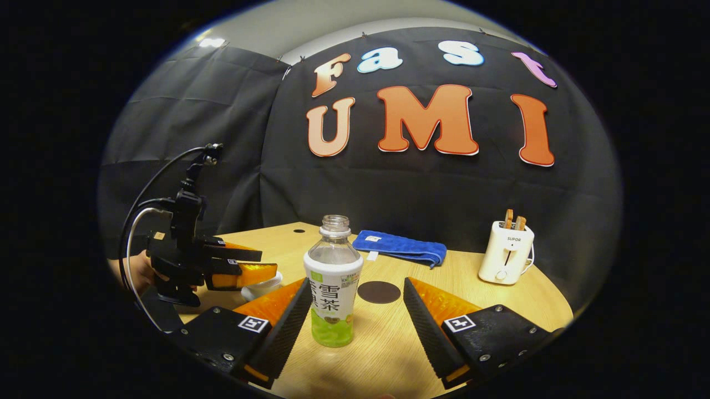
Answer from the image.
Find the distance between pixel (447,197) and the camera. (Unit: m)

The depth is 0.501 m.

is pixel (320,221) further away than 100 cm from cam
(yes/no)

no

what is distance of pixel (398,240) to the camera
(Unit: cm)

The camera is 56.3 cm from pixel (398,240).

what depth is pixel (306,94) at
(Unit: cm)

Close to 73.1 cm.

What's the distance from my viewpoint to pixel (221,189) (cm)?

Roughly 78.5 cm.

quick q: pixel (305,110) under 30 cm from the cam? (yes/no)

no

